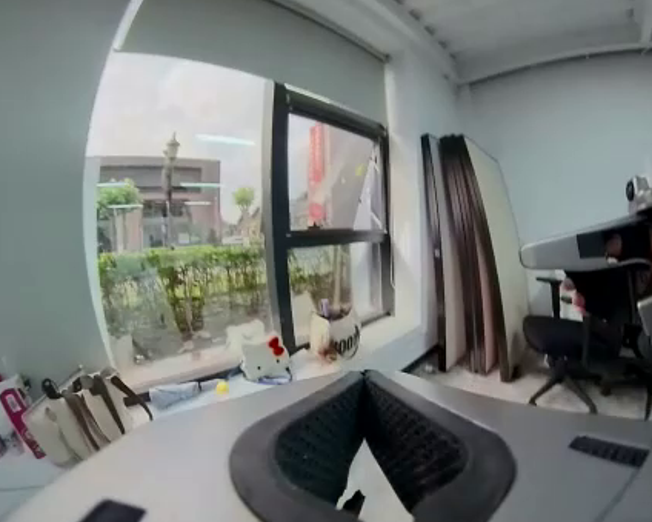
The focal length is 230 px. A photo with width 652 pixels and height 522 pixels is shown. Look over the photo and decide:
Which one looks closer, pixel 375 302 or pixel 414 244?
pixel 414 244

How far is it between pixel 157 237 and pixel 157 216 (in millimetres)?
94

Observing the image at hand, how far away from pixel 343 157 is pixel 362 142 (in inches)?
9.88

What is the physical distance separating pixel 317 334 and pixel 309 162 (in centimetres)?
103.4

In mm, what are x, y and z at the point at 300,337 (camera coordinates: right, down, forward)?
(-162, 469, 1395)

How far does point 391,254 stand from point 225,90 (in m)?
1.563

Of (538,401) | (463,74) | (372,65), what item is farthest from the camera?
(463,74)

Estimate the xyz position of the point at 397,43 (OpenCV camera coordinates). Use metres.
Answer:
(0.510, -1.770, 1.409)

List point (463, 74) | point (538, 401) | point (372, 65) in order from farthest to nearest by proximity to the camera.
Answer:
point (463, 74) → point (372, 65) → point (538, 401)

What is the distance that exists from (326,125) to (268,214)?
77.2cm

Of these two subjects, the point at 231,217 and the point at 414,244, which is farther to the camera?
the point at 414,244

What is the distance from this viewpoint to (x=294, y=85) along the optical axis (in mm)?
1172

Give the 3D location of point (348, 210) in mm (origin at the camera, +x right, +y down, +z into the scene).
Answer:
(157, -370, 1659)

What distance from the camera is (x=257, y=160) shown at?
1190mm

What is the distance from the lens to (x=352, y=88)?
4.697ft

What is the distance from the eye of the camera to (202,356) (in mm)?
1114

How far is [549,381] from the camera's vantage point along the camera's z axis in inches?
38.56

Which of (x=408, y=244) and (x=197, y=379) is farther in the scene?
(x=408, y=244)

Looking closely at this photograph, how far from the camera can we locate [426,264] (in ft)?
5.359

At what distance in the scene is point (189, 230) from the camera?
40.96 inches

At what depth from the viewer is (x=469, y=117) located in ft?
6.602

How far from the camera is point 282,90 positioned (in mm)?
1161

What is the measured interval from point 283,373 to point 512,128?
2.885 meters
